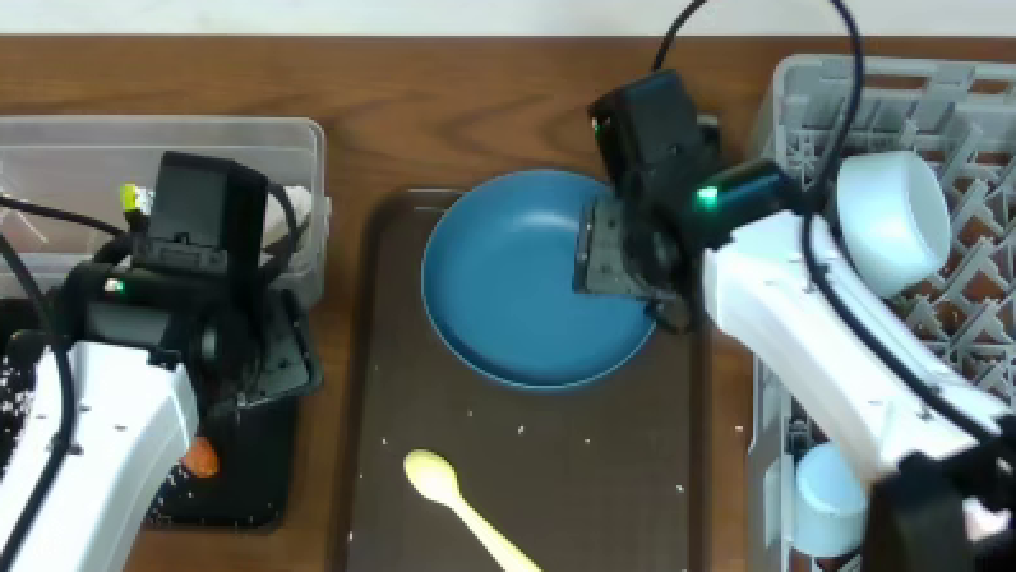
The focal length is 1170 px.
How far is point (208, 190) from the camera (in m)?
0.60
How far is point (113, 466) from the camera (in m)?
0.49
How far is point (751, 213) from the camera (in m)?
0.62
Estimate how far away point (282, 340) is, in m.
0.72
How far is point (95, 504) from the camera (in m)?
0.48
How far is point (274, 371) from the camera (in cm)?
72.5
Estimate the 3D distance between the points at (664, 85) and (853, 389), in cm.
24.2
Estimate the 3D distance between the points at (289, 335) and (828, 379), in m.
0.33
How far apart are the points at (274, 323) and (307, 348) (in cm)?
3.1
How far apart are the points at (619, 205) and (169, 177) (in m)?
0.33
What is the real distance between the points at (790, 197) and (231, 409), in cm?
35.2
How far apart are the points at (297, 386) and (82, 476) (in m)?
0.25
